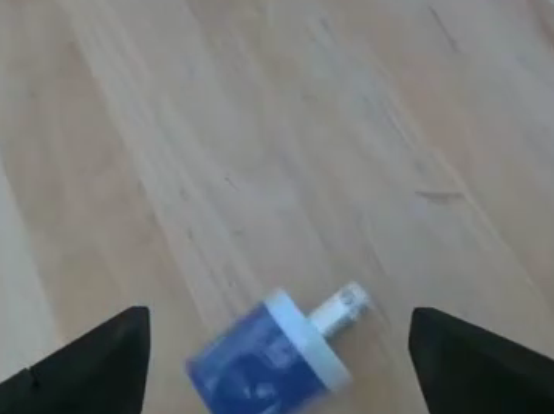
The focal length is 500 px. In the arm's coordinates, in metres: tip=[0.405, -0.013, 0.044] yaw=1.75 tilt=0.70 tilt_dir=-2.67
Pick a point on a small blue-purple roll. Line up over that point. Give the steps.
Small blue-purple roll: at (268, 368)
Going straight down, the gripper lands at: (290, 334)
Error right in the picture ≈ -0.006 m
Error up in the picture ≈ -0.008 m
Picture right, in the arm's axes = (cos(yaw), sin(yaw)) = (cos(1.75), sin(1.75)) = (-0.178, 0.984)
Picture up, in the arm's axes = (-sin(yaw), cos(yaw)) = (-0.984, -0.178)
Move = error right × picture right + error up × picture up = -0.006 × (-0.178, 0.984) + (-0.008) × (-0.984, -0.178) = (0.009, -0.004) m
Goal = tip + move = (0.405, -0.013) + (0.009, -0.004) = (0.414, -0.017) m
Distance to move = √(0.009² + (-0.004)²) = 0.010 m
Lined up before moving (within 0.02 m)? 0.010 < 0.02, so yes
